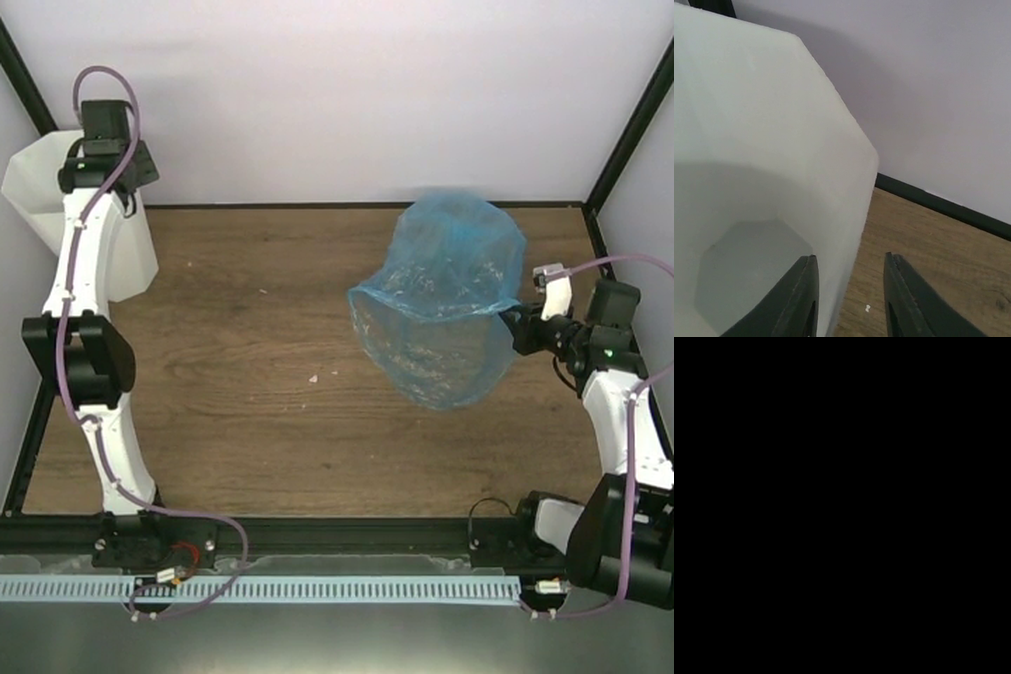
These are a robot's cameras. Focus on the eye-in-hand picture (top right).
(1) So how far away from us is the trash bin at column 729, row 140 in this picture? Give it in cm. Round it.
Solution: From the lens, the trash bin at column 729, row 140 is about 24 cm away.
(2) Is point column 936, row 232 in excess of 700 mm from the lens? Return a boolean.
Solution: False
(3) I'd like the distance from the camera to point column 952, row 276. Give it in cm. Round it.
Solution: The range from the camera to point column 952, row 276 is 37 cm.
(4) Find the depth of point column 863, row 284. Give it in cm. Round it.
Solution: Point column 863, row 284 is at a depth of 36 cm.
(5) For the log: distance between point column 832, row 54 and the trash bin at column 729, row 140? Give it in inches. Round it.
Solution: As the crow flies, point column 832, row 54 to the trash bin at column 729, row 140 is 6 in.
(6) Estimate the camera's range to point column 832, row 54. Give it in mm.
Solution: Seen from the camera, point column 832, row 54 lies at a depth of 292 mm.
